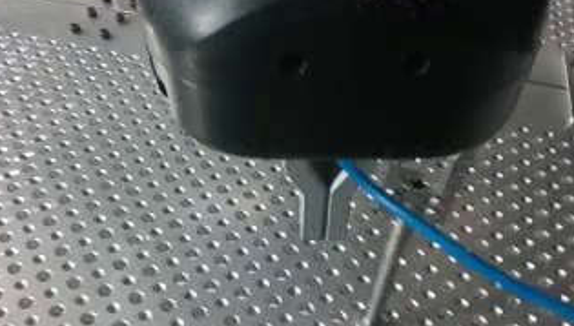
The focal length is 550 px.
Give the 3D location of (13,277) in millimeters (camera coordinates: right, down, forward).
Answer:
(-167, 70, 334)

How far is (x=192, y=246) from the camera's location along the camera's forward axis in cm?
35.6

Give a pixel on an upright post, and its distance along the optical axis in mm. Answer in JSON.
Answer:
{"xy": [383, 279], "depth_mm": 282}

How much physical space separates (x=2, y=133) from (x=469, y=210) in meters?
0.351

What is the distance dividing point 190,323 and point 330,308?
0.083m

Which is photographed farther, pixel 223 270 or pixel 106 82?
pixel 106 82

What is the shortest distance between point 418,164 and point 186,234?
179mm

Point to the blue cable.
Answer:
[476, 264]

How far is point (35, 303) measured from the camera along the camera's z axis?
0.321 m

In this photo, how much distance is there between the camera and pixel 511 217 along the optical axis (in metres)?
0.384

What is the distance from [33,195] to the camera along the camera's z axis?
0.385 meters

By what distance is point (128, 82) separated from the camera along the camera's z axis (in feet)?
1.566

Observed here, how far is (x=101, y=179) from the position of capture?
395 mm

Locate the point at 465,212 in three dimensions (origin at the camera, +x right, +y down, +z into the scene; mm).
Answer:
(124, 34, 386)

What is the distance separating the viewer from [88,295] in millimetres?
327

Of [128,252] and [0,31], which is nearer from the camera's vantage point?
[128,252]

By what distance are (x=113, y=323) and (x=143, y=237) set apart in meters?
0.063

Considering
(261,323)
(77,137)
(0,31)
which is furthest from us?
(0,31)

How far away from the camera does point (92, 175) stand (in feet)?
1.302
